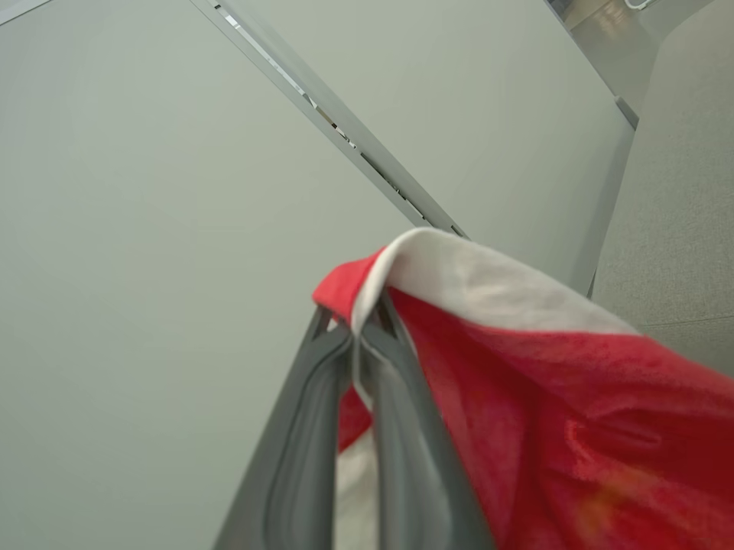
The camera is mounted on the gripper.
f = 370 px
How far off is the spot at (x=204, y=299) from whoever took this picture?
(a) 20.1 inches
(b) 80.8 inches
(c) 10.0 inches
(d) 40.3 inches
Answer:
a
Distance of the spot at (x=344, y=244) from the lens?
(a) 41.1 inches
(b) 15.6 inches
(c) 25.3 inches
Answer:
c
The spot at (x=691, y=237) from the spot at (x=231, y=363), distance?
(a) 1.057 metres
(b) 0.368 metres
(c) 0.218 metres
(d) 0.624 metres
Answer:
d
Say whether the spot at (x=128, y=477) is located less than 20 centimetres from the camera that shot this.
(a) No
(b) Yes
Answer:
a
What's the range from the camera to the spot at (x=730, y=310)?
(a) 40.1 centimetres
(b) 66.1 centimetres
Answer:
a
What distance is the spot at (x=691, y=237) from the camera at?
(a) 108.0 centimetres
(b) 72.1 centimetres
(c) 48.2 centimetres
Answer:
c
